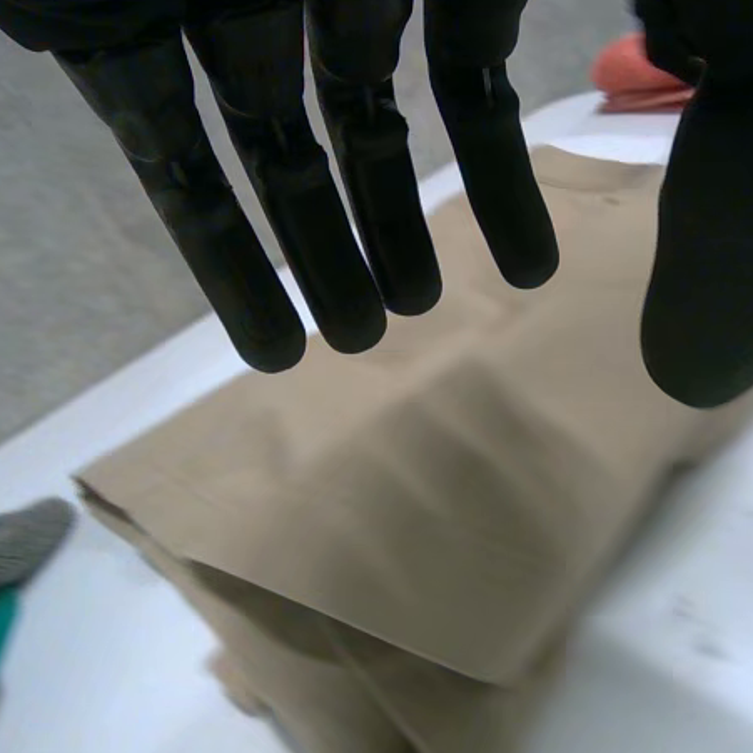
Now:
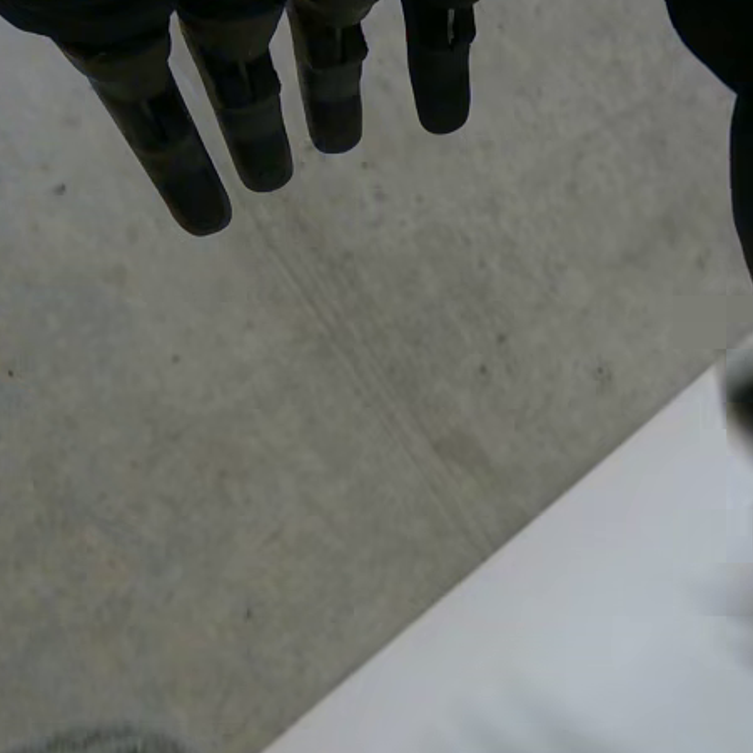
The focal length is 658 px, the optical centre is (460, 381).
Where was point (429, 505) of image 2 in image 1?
[117, 283]
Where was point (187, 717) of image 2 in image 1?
out of view
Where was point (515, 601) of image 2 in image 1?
[177, 367]
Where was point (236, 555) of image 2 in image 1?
out of view
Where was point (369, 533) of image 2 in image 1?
[53, 303]
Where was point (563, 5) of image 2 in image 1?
out of view
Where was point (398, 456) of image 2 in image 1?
[85, 235]
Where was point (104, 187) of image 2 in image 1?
out of view
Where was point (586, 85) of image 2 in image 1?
out of view
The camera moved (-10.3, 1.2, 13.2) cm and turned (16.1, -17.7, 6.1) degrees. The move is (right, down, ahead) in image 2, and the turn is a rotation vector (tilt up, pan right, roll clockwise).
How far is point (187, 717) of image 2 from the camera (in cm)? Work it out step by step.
Match in image 1: out of view, so can't triangulate
Estimated depth ≈ 53.5 cm
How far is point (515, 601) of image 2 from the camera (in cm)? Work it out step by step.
Match in image 1: (177, 367)
Lens distortion: small
Without the rotation = (177, 367) rotated by (-16.1, 17.7, -6.1) degrees = (400, 569)
Parallax in x = 400 - 515 = -115 px
Pixels from centre = 400 - 460 = -60 px
Depth = (focal length * move right - pixels from centre * move ahead) / parallax = (658 * (-10.3) - (-60) * 13.2) / (-115) = (-6777.4 - (-792)) / (-115) = -5985.4 / (-115) = 52.0 cm
